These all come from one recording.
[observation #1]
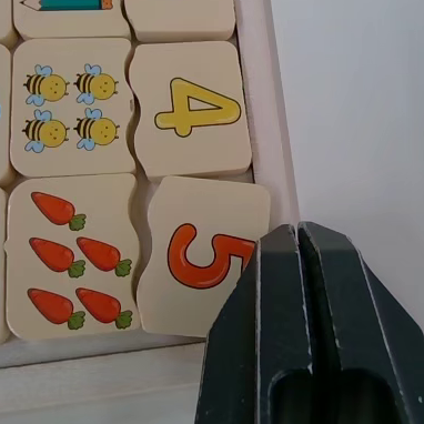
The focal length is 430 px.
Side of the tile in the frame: left.
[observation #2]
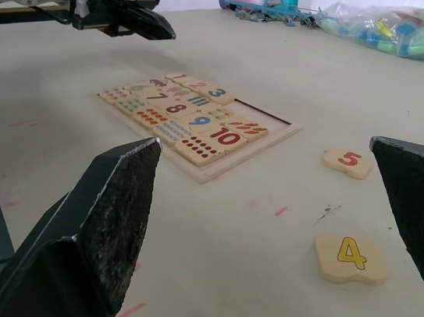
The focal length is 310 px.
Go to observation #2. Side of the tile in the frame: right.
